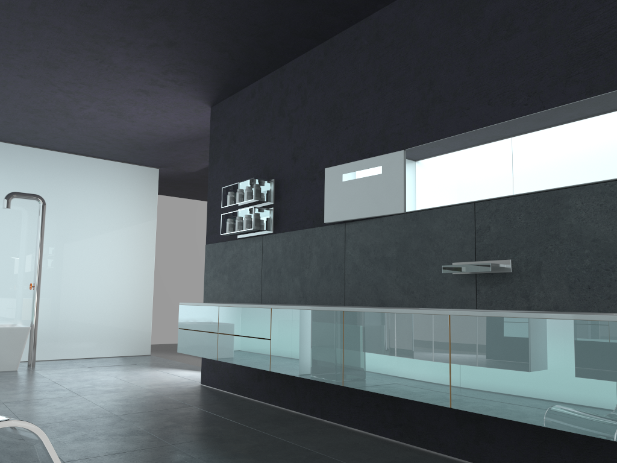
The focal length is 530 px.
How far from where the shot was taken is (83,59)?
6028 mm

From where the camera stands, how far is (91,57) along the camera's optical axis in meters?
5.97

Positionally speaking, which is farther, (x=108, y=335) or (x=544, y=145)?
(x=108, y=335)

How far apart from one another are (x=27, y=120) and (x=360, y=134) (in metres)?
5.76

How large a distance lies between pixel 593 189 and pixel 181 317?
433 cm

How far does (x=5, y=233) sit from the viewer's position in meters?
9.19

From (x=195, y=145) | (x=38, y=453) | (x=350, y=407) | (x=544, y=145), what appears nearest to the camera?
(x=38, y=453)

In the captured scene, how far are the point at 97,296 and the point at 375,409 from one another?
7.14m

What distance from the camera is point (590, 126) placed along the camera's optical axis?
3270mm

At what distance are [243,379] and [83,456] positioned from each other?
101 inches

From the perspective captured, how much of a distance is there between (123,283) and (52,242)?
1.49 meters

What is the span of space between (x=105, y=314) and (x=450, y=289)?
789cm

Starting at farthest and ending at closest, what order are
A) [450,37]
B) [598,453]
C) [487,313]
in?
1. [450,37]
2. [598,453]
3. [487,313]

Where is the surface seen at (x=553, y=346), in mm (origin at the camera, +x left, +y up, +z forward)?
(-1206, -508, 2630)

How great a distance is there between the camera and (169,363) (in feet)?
30.7

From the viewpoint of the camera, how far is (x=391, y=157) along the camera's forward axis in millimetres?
4563

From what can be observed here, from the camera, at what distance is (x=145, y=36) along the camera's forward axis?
5463 millimetres

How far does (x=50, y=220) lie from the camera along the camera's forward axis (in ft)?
31.6

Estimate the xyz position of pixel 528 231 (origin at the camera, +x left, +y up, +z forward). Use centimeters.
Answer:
(-146, 8, 356)

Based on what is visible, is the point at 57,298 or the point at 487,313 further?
the point at 57,298

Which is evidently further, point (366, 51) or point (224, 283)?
point (224, 283)

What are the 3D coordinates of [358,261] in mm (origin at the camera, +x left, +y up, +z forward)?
(-455, -170, 4831)

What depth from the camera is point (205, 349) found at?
5480 millimetres
